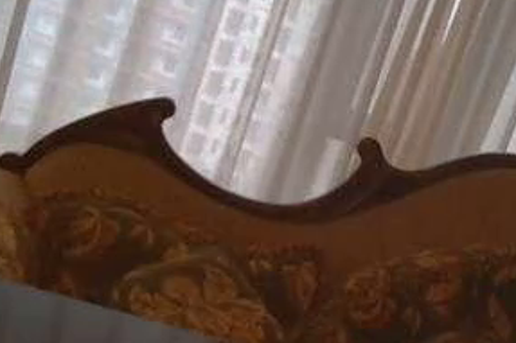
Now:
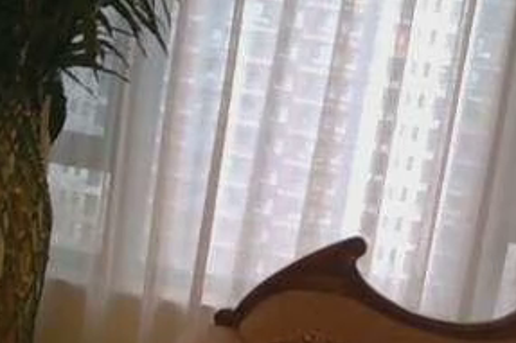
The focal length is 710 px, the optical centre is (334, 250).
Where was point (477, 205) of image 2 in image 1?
[300, 92]
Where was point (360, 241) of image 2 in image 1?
[169, 102]
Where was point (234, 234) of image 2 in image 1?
[34, 77]
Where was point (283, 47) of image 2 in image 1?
out of view
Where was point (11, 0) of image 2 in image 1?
out of view
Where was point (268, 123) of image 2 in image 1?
out of view
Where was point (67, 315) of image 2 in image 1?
out of view
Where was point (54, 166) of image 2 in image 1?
out of view
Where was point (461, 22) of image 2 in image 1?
out of view
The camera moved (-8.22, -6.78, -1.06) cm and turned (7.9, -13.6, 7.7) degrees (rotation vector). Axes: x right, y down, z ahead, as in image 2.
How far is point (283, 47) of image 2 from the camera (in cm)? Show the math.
In image 1: out of view, so can't triangulate
Depth by eye ≈ 245.2 cm
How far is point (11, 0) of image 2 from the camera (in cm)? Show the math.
In image 1: out of view, so can't triangulate
Depth by eye ≈ 165.5 cm
